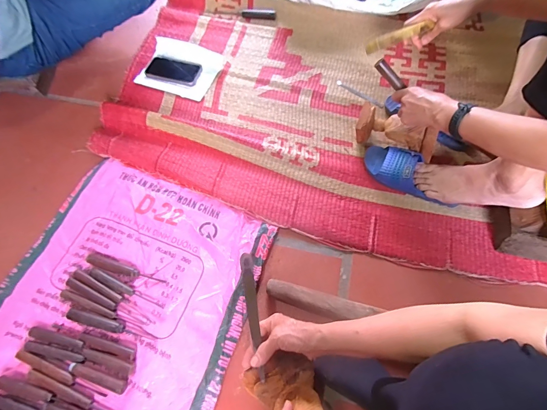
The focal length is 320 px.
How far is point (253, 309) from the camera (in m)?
0.510
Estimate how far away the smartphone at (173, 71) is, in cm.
88.8
